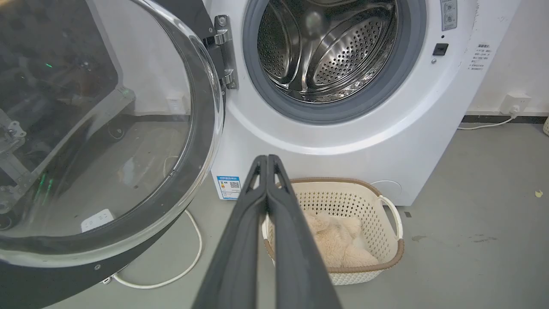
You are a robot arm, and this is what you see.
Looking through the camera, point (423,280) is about 20.0 in away.
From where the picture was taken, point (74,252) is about 7.5 in away.
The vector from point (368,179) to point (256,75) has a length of 16.1 in.
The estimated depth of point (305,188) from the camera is 23.4 in.
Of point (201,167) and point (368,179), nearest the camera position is point (201,167).
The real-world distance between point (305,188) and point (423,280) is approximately 14.5 in.
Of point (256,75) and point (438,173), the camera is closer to point (256,75).
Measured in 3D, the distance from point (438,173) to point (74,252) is 39.7 in.
